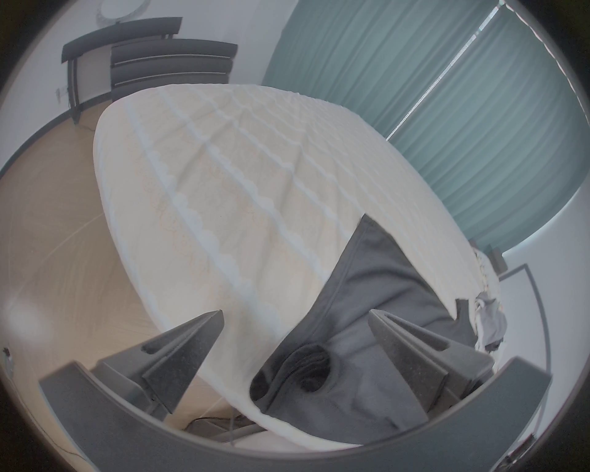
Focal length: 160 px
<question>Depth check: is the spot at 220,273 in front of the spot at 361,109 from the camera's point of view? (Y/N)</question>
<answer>Y</answer>
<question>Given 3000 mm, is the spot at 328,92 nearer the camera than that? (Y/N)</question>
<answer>Y</answer>
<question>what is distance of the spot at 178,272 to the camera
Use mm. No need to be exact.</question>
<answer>about 112 mm</answer>
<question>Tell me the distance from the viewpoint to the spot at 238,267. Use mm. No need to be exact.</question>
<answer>about 136 mm</answer>
